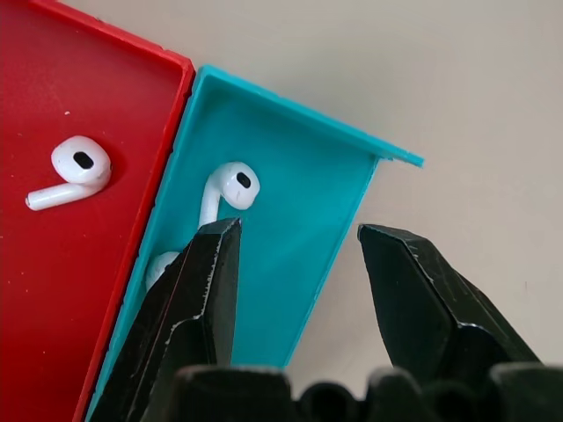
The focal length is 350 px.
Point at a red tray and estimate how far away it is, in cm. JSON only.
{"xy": [81, 76], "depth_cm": 10.8}
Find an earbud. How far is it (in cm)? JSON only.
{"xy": [81, 162], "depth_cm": 10.5}
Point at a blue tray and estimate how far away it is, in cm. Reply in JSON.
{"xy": [313, 163], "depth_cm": 13.0}
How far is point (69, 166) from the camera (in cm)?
10.4
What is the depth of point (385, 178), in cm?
13.9
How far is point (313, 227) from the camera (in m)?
0.136
